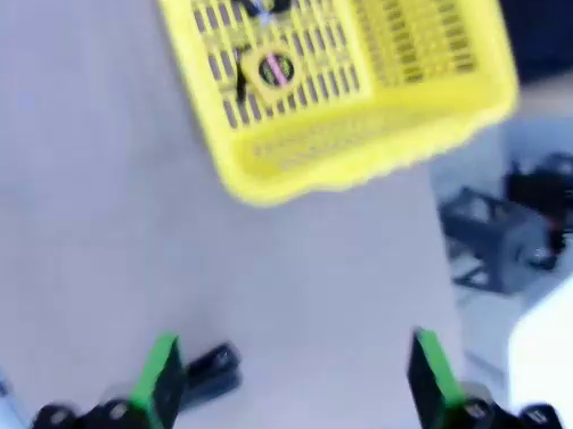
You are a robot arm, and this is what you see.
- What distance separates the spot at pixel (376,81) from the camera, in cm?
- 45.0 centimetres
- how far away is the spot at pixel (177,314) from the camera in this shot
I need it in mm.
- 440 millimetres
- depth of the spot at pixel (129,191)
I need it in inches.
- 16.0 inches
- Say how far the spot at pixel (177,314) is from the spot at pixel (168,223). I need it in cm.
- 10.3 centimetres
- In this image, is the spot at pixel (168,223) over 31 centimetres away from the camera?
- yes
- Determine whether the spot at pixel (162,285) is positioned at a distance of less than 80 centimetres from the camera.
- yes
